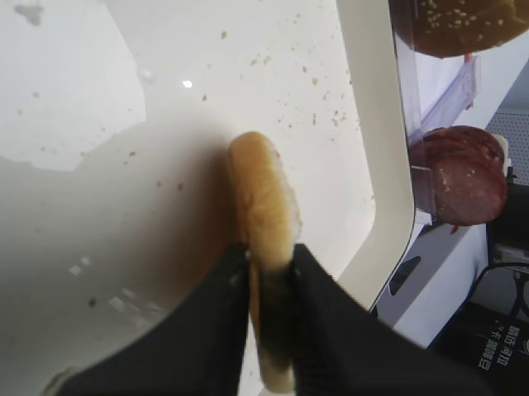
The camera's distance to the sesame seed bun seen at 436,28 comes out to twenty-one centimetres.
